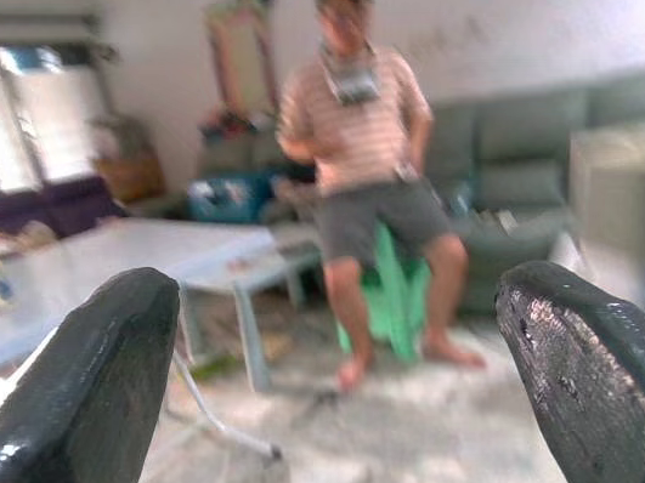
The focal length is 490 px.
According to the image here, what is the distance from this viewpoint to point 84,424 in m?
0.059

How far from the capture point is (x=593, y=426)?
0.229ft

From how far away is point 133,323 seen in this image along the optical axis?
0.074 meters

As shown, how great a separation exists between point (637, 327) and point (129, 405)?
74mm

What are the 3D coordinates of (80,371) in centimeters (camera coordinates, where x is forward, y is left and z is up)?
(6.3, 3.1, -1.7)

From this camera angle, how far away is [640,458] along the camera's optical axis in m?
0.061

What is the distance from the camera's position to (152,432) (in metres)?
0.086

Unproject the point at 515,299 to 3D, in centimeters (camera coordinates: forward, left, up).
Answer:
(9.4, -3.6, -1.1)

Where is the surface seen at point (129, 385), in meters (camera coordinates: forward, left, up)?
(0.072, 0.029, -0.021)

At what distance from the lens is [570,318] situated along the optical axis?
0.248ft

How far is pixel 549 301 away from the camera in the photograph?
81 mm

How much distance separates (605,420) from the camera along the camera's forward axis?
6.7 centimetres

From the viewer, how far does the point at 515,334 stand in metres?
0.094
